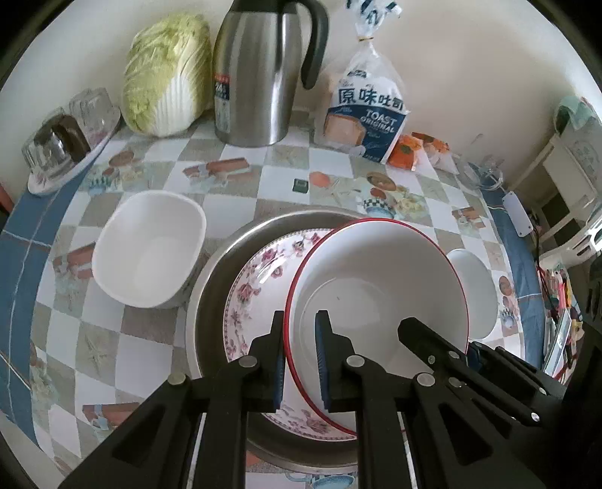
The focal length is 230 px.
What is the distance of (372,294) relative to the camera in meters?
0.16

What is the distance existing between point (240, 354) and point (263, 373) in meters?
0.09

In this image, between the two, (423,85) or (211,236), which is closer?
(211,236)

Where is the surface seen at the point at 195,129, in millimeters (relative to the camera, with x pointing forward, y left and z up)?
(329, 183, 227)

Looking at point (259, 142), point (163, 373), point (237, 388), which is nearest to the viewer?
point (237, 388)

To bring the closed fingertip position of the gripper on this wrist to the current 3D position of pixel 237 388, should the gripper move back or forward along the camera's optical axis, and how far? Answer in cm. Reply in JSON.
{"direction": "back", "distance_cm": 6.5}

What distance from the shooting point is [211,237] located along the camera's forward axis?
0.25 metres

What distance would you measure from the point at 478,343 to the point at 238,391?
0.481 ft

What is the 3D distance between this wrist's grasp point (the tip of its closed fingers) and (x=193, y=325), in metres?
0.08

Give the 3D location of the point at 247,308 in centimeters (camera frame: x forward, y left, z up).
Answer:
(17.9, 4.2, -4.0)

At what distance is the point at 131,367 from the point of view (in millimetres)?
168

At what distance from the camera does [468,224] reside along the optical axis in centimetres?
34.4

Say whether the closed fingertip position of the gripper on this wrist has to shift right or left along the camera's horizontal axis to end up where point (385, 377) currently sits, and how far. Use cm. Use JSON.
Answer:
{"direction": "right", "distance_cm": 3.0}

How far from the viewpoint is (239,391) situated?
0.06m

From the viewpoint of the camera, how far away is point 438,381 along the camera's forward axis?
6.3cm

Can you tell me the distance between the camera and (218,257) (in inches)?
7.03

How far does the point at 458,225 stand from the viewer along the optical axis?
0.34 meters

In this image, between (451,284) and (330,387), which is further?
(451,284)

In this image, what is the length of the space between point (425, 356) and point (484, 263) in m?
0.33

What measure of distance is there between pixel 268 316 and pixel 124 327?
0.16 meters

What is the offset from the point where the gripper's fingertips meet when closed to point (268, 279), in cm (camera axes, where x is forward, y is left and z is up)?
(6.8, 2.7, 1.6)

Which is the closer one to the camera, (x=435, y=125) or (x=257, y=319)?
(x=257, y=319)

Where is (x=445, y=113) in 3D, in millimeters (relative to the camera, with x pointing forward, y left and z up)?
(373, -333, 332)

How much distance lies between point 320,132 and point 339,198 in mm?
124

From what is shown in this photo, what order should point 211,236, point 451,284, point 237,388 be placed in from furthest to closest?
point 211,236 > point 451,284 > point 237,388

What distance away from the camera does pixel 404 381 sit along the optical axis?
0.07 meters

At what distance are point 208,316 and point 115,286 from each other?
0.323ft
